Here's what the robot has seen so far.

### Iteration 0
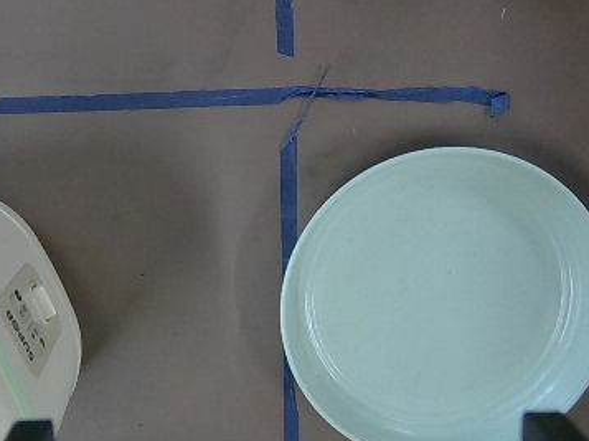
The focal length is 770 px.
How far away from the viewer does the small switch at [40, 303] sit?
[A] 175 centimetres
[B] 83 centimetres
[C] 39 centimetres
C

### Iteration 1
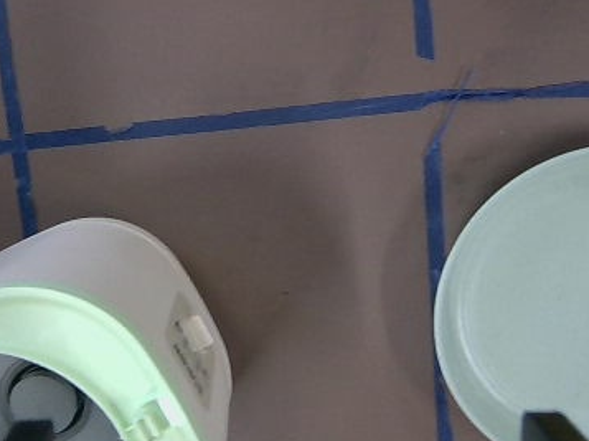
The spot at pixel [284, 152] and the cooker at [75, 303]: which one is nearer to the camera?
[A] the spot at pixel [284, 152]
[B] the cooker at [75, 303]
B
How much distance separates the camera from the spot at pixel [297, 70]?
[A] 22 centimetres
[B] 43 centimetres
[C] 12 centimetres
B
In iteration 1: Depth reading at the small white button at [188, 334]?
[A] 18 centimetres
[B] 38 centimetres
B
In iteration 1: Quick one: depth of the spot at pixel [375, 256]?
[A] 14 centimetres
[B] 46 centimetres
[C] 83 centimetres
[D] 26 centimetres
B
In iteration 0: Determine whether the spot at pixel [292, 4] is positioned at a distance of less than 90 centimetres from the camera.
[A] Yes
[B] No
A
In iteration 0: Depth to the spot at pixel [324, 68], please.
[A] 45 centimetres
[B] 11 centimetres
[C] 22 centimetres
A
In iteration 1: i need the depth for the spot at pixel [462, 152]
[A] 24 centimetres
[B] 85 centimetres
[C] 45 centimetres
C
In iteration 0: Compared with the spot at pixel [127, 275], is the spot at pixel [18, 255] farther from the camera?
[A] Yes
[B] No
B
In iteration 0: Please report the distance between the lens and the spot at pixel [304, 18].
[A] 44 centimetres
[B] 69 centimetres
A
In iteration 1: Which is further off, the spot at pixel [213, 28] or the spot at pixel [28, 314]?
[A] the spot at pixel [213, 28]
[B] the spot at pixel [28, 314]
A
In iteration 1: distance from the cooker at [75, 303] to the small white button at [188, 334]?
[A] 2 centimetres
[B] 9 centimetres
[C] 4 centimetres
B
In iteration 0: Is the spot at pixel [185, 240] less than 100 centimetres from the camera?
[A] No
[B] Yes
B
